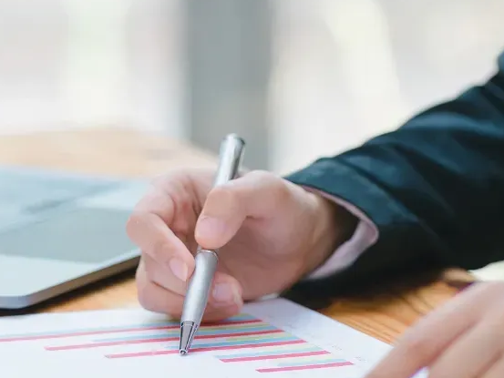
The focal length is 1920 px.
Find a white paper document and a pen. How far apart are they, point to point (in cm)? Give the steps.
White paper document: at (136, 346), depth ≈ 94.2 cm
Pen: at (207, 254), depth ≈ 97.7 cm
Offset in the image plane ≈ 5.7 cm
Depth offset = 97.7 - 94.2 = 3.5 cm
Distance = sqrt(offset in the image plane^2 + depth offset^2) = sqrt(5.7^2 + 3.5^2) = 6.7 cm
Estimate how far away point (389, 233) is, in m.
1.063
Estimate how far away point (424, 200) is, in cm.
109.9
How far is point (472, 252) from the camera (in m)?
1.115
